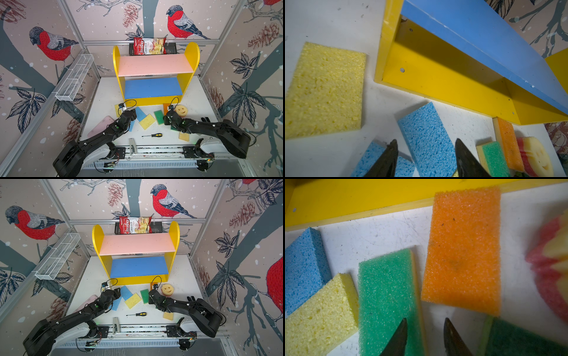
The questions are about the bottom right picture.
width of the orange sponge near x=462, y=252?
[A] 6.7 cm [B] 10.7 cm
Answer: A
Give me a length estimate for the orange sponge near x=462, y=252.
[A] 11.7 cm [B] 1.6 cm [C] 3.1 cm [D] 6.0 cm
Answer: A
Estimate the camera's range to the green sponge near x=386, y=286.
[A] 22.8 cm [B] 11.3 cm
Answer: B
